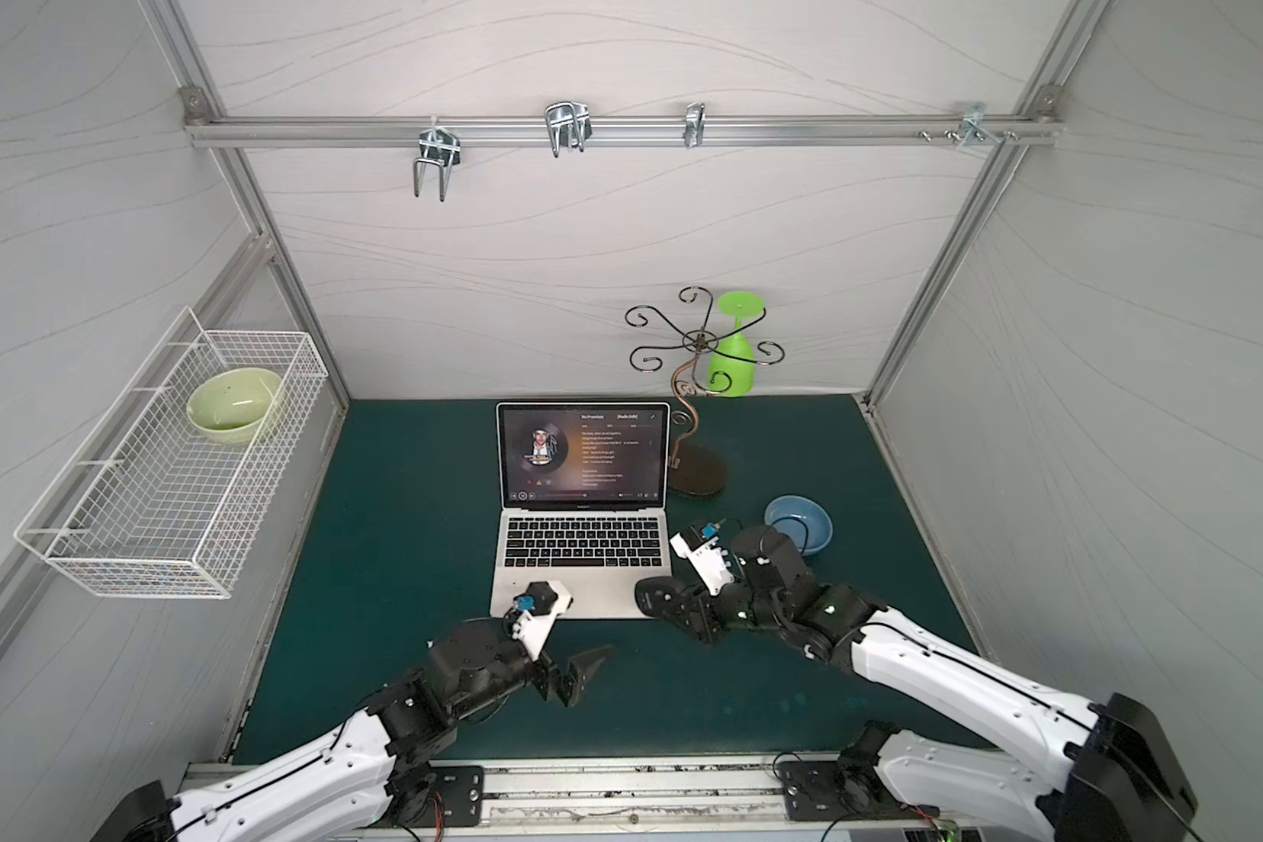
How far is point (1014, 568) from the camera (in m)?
0.664
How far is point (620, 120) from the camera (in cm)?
82.1
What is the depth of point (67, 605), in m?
0.635
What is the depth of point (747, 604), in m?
0.680
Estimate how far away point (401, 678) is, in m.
0.636
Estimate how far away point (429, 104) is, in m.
0.818
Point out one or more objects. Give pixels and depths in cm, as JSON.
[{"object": "small metal hook", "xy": [694, 123], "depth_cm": 80.6}, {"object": "metal hook", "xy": [972, 125], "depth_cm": 78.4}, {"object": "green plastic goblet", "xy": [730, 366], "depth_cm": 98.0}, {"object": "aluminium top rail", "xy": [201, 130], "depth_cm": 78.5}, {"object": "green bowl", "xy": [229, 407], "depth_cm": 74.9}, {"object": "white wire basket", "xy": [174, 486], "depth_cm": 69.9}]
